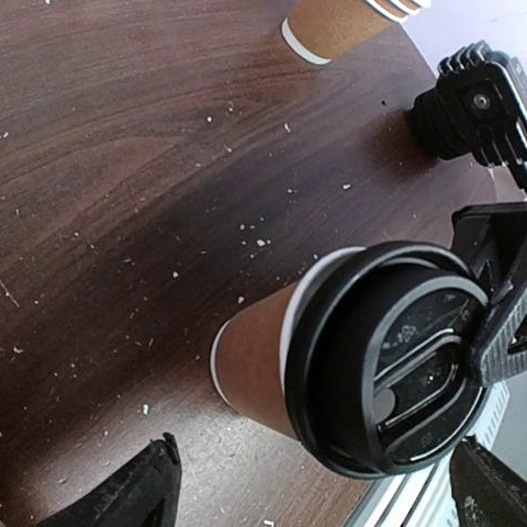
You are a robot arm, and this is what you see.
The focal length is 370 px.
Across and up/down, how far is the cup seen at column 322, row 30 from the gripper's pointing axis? 3 mm to the right, 164 mm up
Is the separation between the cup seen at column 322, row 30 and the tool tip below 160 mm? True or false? False
